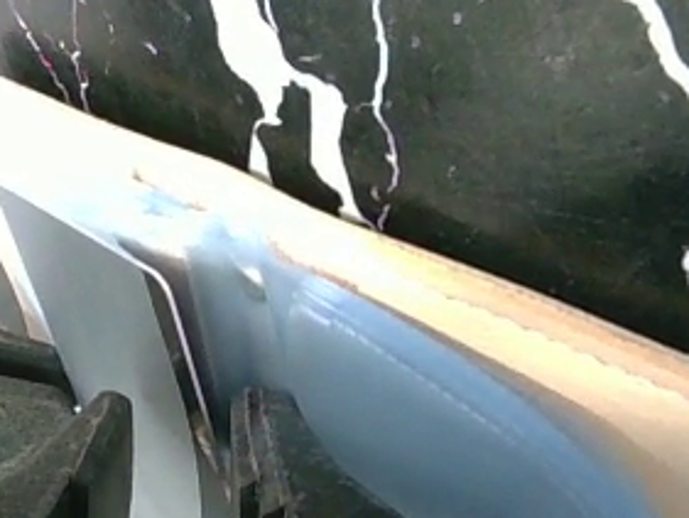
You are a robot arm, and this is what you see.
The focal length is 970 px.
what is distance between point (589, 445) and point (155, 514)
Answer in centimeters.

About 10.7 cm, straight-line.

what is distance between point (393, 403) and point (457, 295)
Answer in centimeters.

About 1.9 cm, straight-line.

what is distance between point (430, 281) and point (582, 516)
Answer in centimeters.

About 3.0 cm, straight-line.

Let me know whether point (589, 445) is farther from the camera than 5.3 cm.

yep

